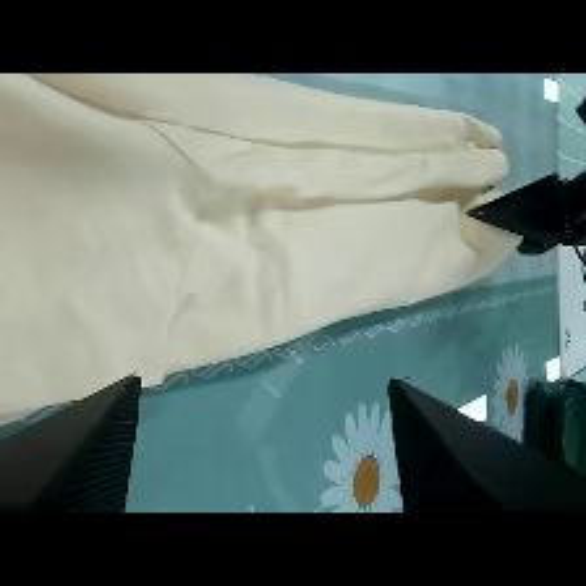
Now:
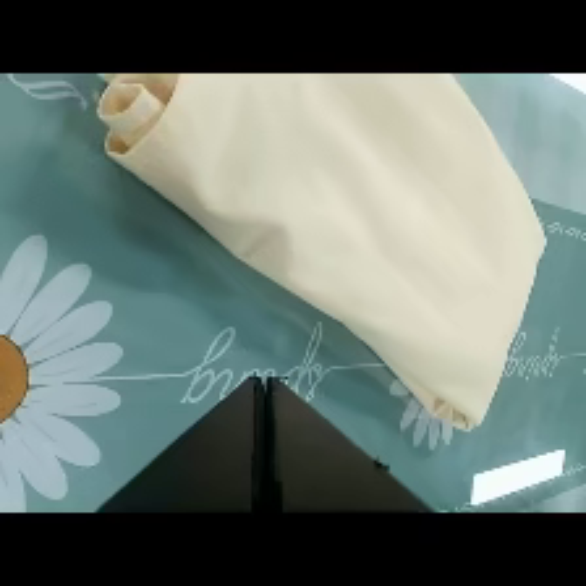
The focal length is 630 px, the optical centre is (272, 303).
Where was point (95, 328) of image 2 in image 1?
out of view
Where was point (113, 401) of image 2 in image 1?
out of view
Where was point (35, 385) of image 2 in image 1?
out of view
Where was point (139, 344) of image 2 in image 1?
out of view
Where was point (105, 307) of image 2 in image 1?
out of view
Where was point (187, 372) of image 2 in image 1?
out of view
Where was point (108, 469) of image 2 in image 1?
out of view
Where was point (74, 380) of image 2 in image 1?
out of view
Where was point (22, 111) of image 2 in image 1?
out of view
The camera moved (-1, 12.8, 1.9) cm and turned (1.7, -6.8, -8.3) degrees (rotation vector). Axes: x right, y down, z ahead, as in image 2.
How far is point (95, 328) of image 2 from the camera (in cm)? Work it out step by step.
Match in image 1: out of view, so can't triangulate
Depth by eye ~ 26.8 cm
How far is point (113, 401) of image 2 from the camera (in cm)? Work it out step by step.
Match in image 1: out of view, so can't triangulate
Depth by eye ~ 27.6 cm
